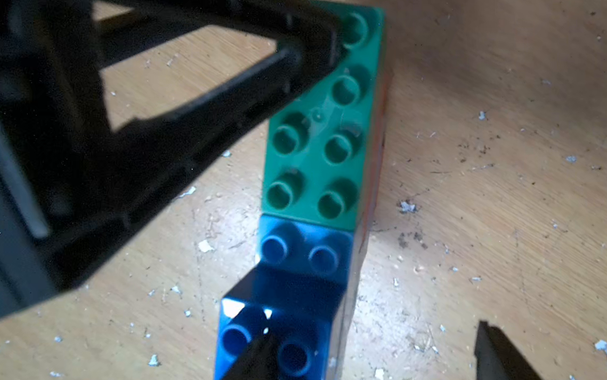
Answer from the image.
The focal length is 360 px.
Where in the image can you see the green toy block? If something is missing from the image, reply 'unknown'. (321, 160)
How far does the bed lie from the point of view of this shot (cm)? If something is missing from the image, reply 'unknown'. unknown
